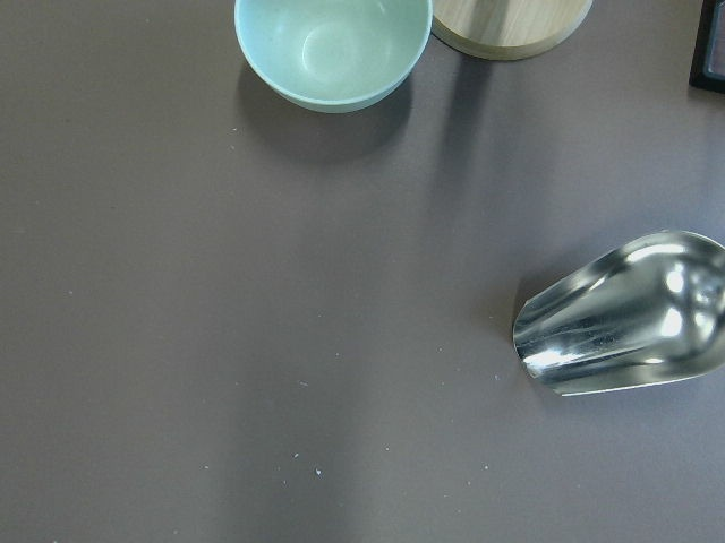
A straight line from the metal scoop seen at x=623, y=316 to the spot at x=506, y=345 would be 80 millimetres long.
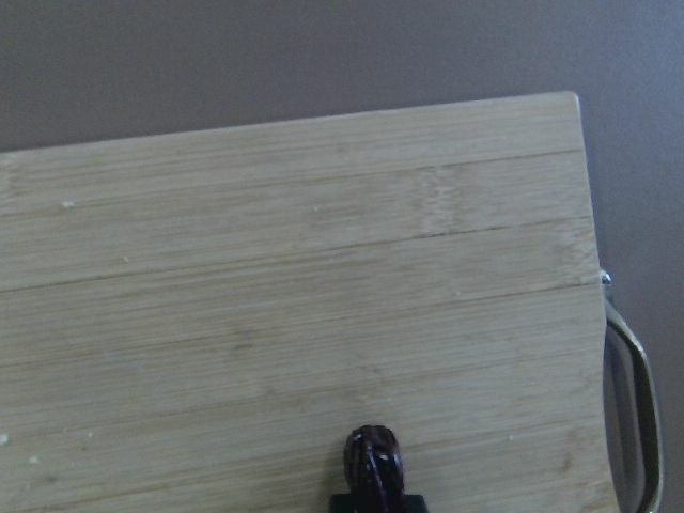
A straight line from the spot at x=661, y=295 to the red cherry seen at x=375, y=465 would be 132 millimetres long.
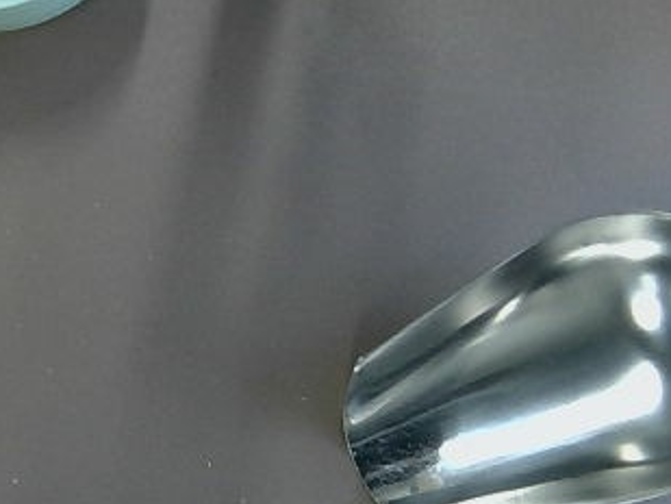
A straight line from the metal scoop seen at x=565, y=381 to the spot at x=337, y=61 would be 157 millimetres long.
